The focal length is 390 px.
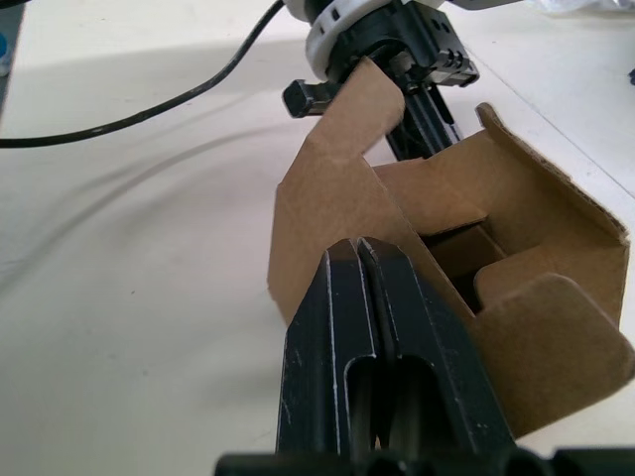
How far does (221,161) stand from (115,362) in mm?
123

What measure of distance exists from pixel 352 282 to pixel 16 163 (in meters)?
0.238

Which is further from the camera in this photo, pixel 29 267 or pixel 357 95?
pixel 29 267

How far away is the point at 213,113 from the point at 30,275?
13.8 centimetres

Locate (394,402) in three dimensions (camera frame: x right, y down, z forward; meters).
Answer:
(0.013, 0.027, 0.063)

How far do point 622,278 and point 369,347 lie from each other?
6.7 cm

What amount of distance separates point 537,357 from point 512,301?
0.011 metres

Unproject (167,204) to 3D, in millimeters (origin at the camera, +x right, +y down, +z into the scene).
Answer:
(-82, -18, 211)

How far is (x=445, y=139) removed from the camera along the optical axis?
173 millimetres

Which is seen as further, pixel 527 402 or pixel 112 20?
pixel 112 20

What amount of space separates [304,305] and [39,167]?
22.2 cm

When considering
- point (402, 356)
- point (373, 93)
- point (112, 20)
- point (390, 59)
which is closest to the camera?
point (402, 356)

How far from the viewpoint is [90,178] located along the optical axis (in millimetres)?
217

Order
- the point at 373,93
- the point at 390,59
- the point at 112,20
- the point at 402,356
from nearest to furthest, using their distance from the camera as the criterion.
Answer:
1. the point at 402,356
2. the point at 373,93
3. the point at 390,59
4. the point at 112,20

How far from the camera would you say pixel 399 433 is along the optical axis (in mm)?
64

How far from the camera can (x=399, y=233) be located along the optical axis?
0.336ft

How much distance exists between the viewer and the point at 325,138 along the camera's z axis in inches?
4.66

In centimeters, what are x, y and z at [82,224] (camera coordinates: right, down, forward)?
(-12.2, -0.7, 20.0)

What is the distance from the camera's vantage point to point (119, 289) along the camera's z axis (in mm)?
180

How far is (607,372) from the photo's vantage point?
0.227 feet

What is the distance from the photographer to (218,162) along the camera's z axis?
23.0 cm

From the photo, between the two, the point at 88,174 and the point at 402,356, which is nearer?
the point at 402,356

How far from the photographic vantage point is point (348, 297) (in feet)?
0.225
